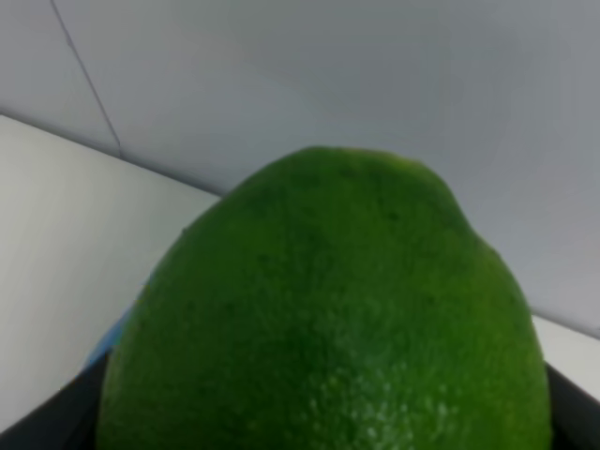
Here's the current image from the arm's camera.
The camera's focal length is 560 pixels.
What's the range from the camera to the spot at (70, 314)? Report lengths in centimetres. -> ~40.4 cm
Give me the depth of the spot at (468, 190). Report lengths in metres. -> ~0.308 m
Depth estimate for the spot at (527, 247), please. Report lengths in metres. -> ~0.332 m
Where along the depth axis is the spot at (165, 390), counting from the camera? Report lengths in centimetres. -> ~7.1 cm
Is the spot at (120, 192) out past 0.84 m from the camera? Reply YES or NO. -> NO
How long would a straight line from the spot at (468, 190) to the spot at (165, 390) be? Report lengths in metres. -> ~0.264 m
